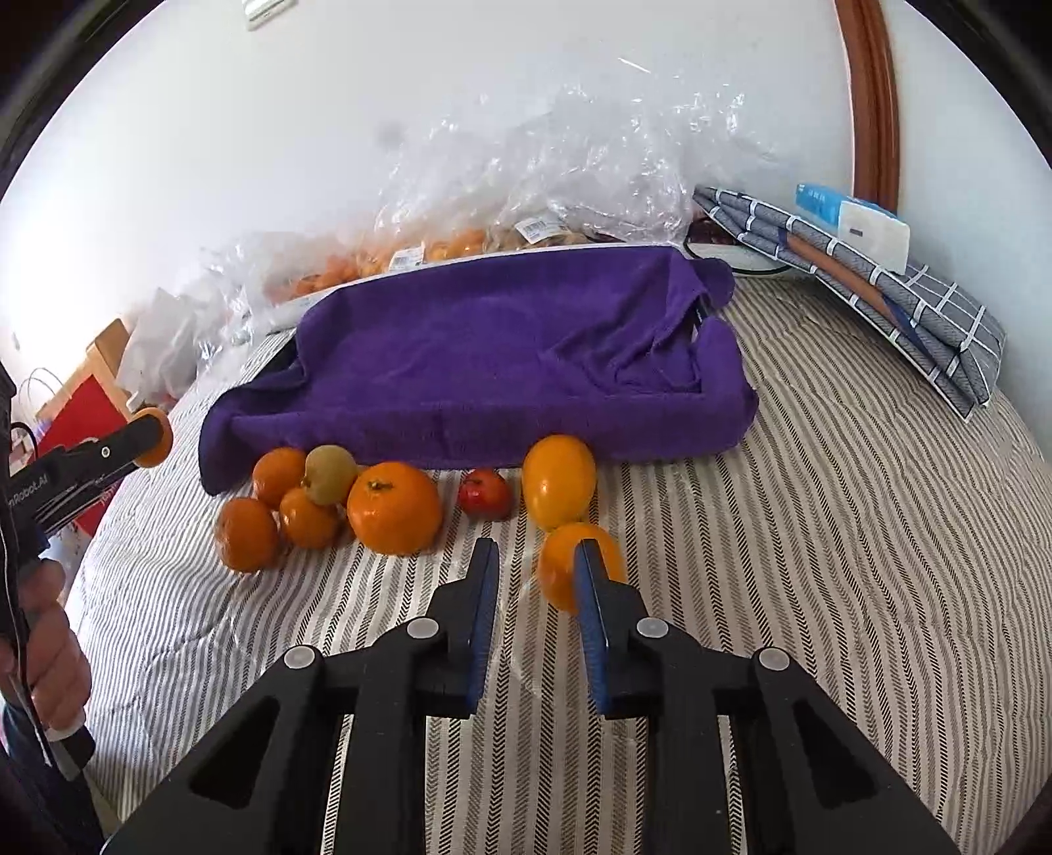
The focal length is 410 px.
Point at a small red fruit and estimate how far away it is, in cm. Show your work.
Location: (485, 494)
Edges: (457, 492), (513, 497)
Size in the image = sqrt((513 - 457)^2 + (497 - 492)^2) = 56 px
Physical size: about 2.4 cm
Distance = focal length * physical size / size in the image = 410 * 2.4 / 56 = 17.6 cm
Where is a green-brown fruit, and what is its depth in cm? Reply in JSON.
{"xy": [329, 474], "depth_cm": 16.2}
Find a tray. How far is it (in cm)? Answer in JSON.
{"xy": [500, 356], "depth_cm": 26.6}
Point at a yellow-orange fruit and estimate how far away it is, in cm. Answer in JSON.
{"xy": [559, 481], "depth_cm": 15.9}
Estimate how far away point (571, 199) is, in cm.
35.3
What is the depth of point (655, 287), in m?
0.277
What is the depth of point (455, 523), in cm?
18.3
